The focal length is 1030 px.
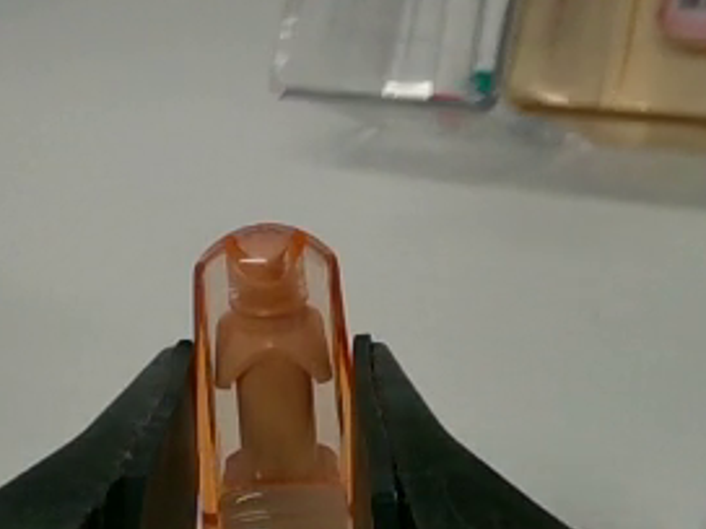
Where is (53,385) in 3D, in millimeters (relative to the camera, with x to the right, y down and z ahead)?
(-132, 53, 448)

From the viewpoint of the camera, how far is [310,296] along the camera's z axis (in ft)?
0.47

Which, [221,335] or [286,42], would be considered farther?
[286,42]

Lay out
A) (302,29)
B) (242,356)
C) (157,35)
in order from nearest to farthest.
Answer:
(242,356) < (302,29) < (157,35)

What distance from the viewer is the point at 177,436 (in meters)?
0.11

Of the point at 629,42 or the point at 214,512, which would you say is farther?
the point at 629,42

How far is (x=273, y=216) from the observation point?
398mm

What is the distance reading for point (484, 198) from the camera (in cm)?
35.3

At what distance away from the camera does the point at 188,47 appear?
43.1 cm

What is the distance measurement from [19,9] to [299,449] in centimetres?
40.3

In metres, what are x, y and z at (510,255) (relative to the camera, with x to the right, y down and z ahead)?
(0.052, -0.003, 0.347)

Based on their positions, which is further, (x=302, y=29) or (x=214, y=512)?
(x=302, y=29)

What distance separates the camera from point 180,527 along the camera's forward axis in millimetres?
116

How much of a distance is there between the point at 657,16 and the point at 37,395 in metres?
0.30

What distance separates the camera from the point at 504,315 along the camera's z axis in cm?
34.5

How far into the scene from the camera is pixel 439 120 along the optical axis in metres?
0.36

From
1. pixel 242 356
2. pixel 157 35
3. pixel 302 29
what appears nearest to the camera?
pixel 242 356

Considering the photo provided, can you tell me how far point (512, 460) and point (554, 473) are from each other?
0.047 ft

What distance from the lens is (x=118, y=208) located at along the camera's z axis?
440 millimetres

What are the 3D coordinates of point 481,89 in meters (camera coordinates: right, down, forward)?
(0.043, -0.059, 0.346)

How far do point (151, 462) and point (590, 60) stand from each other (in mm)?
256

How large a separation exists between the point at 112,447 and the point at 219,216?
0.31 m

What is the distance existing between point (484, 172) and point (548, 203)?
26 mm
